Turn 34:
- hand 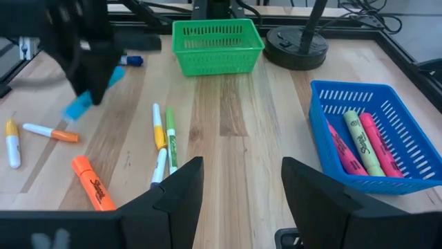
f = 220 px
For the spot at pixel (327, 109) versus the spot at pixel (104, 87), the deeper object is the spot at pixel (327, 109).
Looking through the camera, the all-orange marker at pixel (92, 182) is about 24.7 cm away.
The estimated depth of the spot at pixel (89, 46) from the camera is 24.3 cm.
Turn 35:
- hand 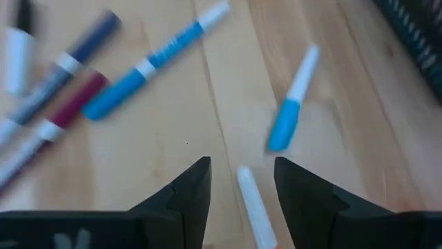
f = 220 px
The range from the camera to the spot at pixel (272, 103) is 16.4 cm.
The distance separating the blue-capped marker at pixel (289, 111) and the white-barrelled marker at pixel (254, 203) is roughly 6.4 cm.
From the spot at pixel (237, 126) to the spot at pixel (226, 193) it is 4.6 cm.
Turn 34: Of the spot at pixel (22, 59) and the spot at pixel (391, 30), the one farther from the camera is the spot at pixel (391, 30).
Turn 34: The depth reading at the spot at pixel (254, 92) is 38.0 cm.
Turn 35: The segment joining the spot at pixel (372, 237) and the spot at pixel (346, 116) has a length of 13.4 cm.
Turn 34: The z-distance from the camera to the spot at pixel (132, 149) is 29.8 cm.
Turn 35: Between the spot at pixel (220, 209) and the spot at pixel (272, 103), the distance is 8.2 cm.
